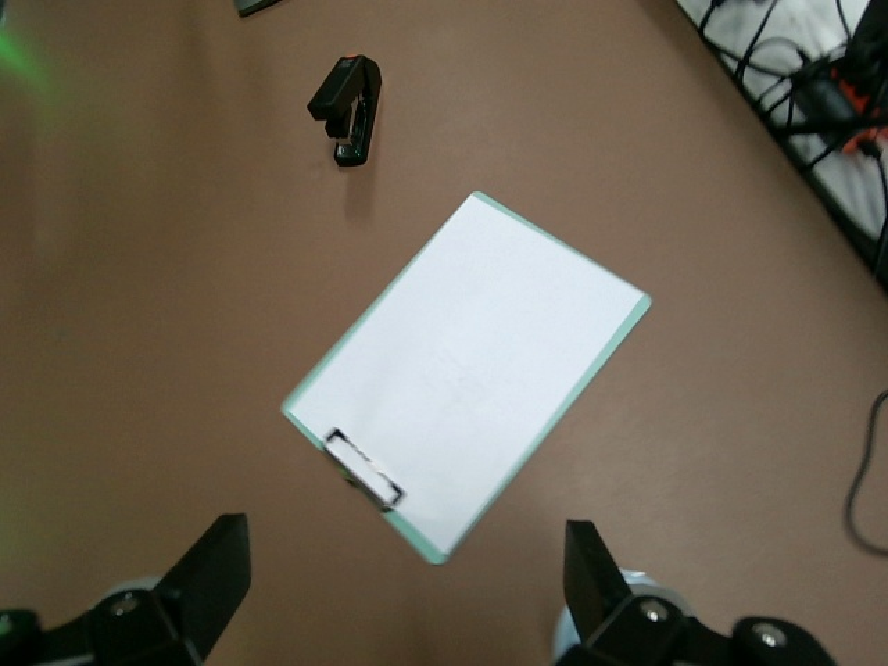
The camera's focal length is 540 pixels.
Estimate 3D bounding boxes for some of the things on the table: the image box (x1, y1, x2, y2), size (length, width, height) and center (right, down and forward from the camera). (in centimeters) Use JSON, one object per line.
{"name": "black stapler", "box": [308, 54, 382, 166], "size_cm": [12.3, 3.6, 8.5], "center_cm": [-10.6, -26.5, 61.3]}

